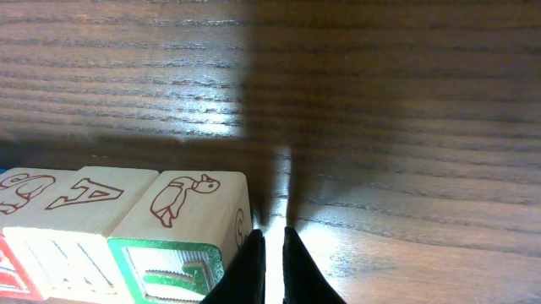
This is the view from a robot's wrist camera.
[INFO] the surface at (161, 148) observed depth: 9.0cm
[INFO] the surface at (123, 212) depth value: 7.5cm
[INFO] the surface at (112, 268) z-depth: 7.4cm
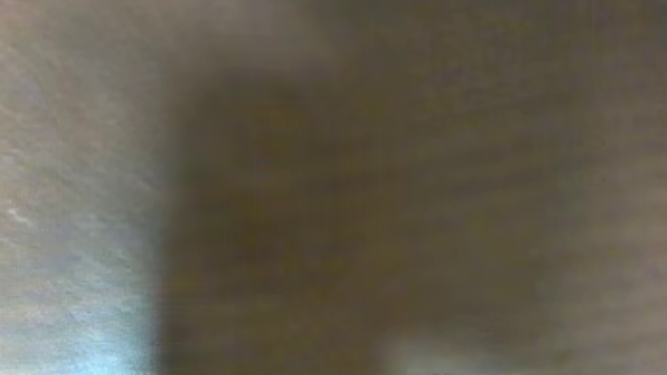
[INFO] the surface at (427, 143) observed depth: 11.4cm
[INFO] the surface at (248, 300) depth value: 11.3cm
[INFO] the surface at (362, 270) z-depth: 11.3cm
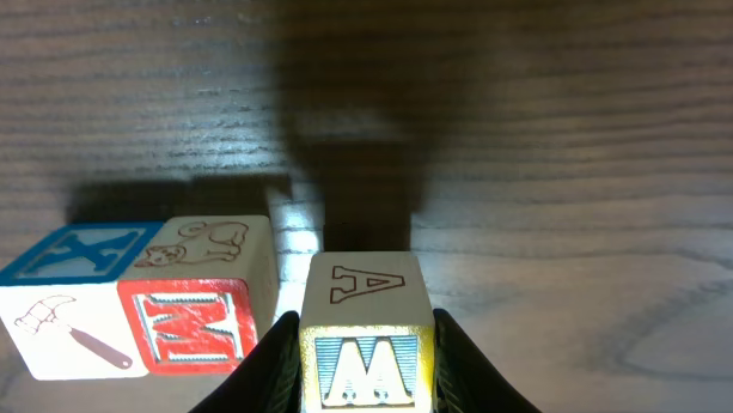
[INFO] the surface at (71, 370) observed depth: 9.7cm
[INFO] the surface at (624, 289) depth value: 13.3cm
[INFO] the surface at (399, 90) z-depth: 10.0cm
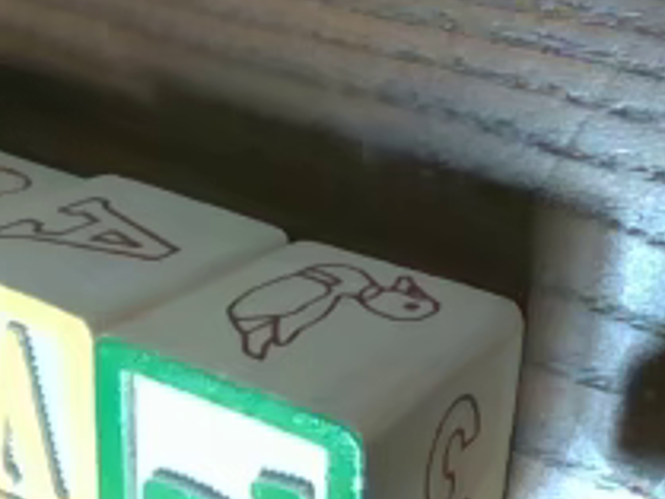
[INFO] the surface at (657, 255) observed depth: 9.6cm
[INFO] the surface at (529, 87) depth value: 10.0cm
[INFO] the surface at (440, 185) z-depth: 10.9cm
